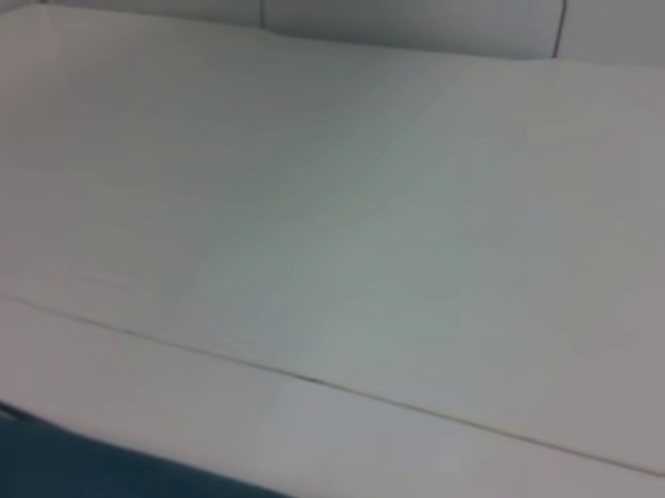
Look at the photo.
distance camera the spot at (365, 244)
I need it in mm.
460 mm
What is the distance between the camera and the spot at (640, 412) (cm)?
33.2 cm
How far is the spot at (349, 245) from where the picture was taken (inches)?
18.0 in
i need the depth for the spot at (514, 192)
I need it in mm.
524 mm
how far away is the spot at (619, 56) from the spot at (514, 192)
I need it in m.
0.334 m
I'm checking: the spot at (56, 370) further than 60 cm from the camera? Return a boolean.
False
